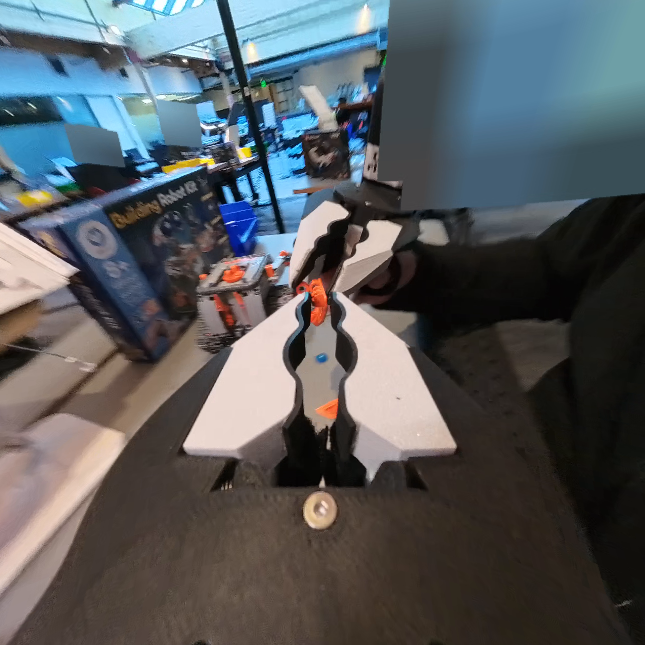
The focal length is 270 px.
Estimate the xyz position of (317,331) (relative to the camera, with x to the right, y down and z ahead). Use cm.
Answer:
(-0.7, 1.4, 42.9)

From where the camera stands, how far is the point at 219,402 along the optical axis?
0.244ft

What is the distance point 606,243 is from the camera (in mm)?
275

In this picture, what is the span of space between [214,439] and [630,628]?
262 millimetres

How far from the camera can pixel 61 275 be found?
305 mm

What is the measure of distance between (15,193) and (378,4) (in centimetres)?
676.3

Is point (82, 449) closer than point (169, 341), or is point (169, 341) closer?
point (82, 449)

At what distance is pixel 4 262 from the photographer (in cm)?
27.9

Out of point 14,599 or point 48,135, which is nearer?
point 14,599

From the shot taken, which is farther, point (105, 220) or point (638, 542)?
point (105, 220)

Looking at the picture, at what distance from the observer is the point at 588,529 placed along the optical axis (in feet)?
0.618

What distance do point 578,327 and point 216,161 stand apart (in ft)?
11.281

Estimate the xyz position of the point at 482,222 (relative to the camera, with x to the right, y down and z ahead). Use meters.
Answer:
(1.410, -0.879, 2.388)

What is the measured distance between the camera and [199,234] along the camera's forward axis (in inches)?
20.37

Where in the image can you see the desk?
(87,376)

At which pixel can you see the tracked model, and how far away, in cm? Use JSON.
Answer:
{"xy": [237, 289], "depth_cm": 35.0}

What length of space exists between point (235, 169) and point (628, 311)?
350.4 centimetres

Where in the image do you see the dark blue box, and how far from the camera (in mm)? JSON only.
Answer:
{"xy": [146, 272], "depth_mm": 410}

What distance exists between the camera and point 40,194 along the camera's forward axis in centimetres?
344.0

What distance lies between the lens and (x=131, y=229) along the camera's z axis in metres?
0.384
